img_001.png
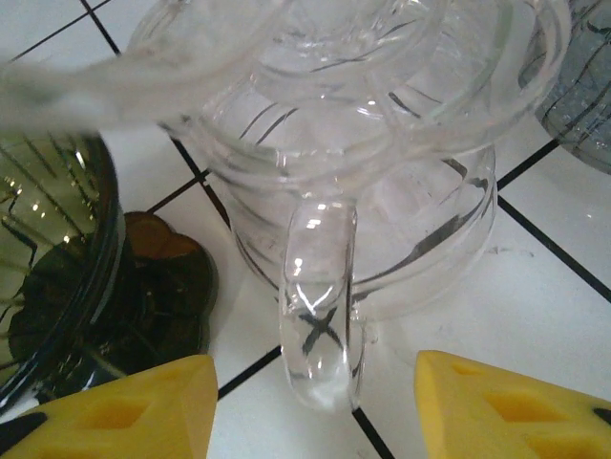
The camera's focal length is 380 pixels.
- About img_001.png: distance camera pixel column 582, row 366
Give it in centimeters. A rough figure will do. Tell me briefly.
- It's about 13 cm away.
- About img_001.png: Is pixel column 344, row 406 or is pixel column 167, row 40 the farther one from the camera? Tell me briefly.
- That would be pixel column 167, row 40.
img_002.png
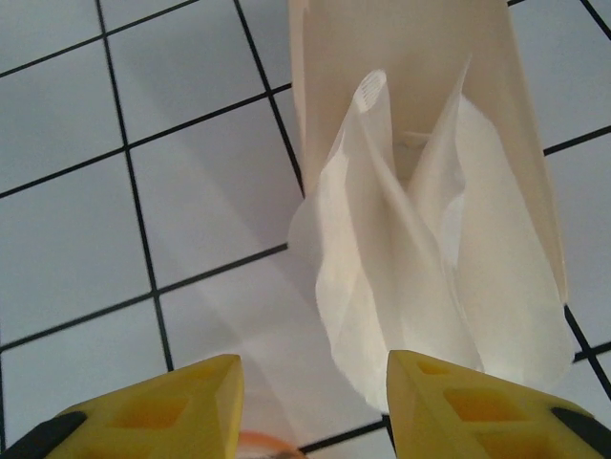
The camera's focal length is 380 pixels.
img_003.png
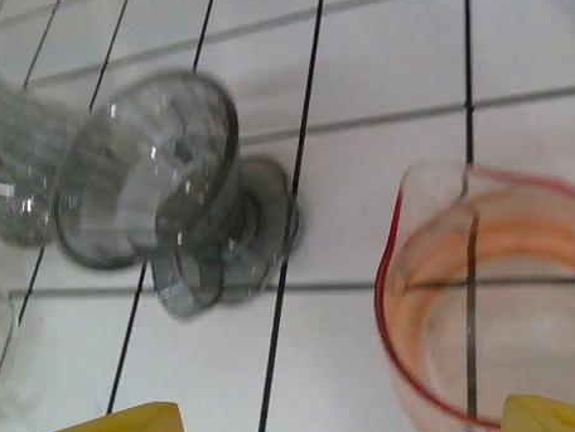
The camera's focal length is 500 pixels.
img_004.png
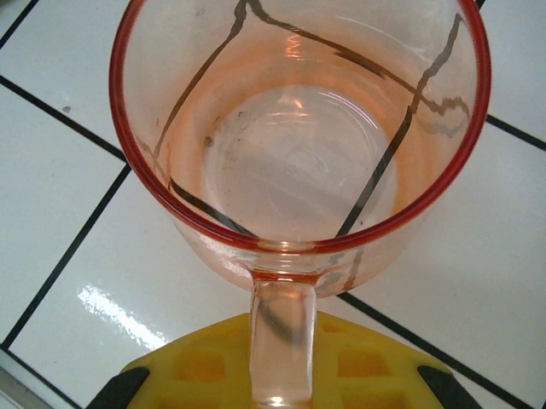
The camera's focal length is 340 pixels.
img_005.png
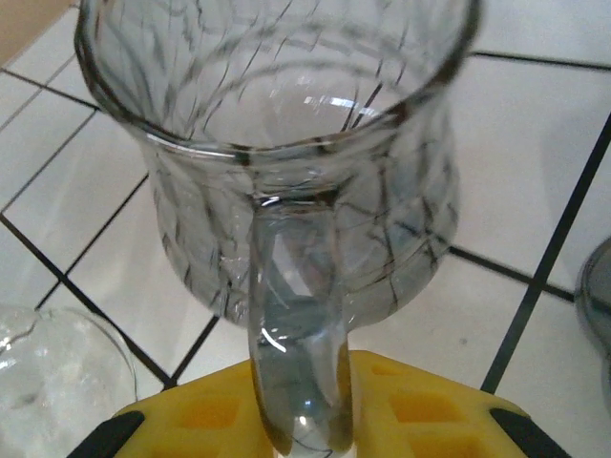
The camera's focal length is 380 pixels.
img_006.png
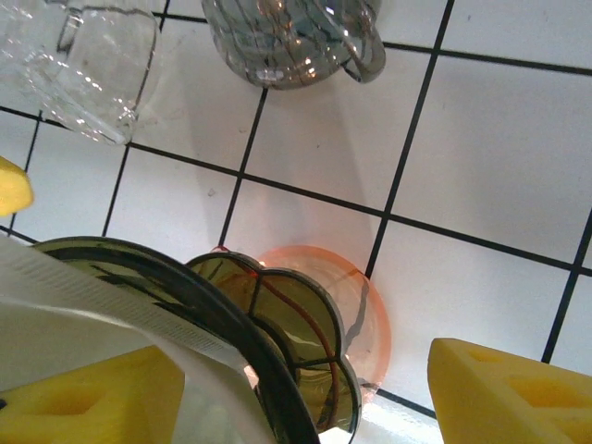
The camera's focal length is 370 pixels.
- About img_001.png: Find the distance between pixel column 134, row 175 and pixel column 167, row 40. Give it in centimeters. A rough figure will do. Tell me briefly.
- That's roughly 10 cm.
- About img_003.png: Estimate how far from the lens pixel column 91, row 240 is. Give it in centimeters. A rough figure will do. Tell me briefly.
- It's about 24 cm away.
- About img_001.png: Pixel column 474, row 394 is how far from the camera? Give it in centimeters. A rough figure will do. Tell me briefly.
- The depth is 7 cm.
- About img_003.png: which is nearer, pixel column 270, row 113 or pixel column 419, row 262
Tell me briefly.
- It's pixel column 419, row 262.
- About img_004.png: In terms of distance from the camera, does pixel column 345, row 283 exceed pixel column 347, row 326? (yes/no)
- yes
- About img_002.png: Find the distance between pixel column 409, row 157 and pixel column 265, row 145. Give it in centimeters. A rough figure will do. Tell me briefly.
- Around 9 cm, point to point.
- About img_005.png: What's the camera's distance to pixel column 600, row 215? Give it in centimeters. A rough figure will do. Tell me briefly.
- Depth: 13 cm.
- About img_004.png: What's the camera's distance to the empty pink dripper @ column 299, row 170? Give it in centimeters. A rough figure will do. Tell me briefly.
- Its depth is about 15 cm.
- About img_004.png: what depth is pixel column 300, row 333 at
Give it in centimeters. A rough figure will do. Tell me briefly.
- Pixel column 300, row 333 sits about 6 cm away.
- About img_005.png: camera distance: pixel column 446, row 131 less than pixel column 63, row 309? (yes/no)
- yes
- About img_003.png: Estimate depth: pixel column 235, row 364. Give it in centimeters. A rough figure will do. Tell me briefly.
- About 26 cm.
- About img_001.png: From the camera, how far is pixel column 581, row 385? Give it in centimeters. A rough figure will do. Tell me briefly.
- It's roughly 13 cm from the lens.
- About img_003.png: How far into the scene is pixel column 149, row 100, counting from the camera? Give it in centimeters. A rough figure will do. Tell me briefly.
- Roughly 26 cm from the viewpoint.
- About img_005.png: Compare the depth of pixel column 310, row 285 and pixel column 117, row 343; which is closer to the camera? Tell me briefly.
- Pixel column 310, row 285, I think.
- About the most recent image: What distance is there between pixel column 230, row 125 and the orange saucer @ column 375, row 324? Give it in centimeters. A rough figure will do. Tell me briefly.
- Straight line: 16 cm.
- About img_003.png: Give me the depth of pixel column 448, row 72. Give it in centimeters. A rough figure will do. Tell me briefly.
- It's 28 cm away.
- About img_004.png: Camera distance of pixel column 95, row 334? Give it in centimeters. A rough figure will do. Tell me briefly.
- I'd say 14 cm.
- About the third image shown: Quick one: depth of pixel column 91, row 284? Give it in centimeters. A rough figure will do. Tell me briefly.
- That's 33 cm.
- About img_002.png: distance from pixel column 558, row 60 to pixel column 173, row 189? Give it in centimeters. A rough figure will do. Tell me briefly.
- Around 24 cm.
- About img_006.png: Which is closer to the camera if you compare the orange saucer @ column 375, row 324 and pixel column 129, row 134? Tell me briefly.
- The orange saucer @ column 375, row 324 is nearer.
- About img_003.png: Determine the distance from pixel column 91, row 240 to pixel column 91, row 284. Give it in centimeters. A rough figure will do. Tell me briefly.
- About 10 cm.
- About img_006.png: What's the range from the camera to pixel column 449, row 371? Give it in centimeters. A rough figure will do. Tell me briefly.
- Approximately 8 cm.
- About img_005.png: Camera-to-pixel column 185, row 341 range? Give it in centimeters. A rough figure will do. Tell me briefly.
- Depth: 16 cm.
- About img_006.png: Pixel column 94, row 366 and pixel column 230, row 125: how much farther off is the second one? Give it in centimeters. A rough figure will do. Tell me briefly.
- About 17 cm.
